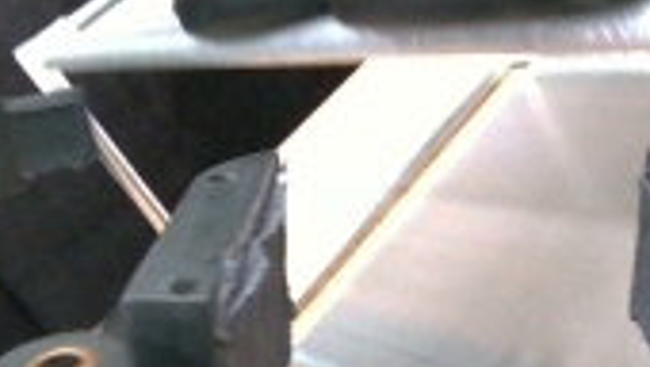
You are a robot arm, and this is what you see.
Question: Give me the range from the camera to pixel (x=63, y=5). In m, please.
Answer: 1.268 metres

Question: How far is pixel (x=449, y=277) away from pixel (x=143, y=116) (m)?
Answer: 0.949 metres

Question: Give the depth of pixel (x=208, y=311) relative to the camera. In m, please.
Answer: 0.074 metres

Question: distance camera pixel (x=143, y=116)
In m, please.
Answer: 1.300 metres

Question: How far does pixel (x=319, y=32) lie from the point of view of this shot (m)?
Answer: 0.192 metres

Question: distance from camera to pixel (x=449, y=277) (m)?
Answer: 0.426 metres

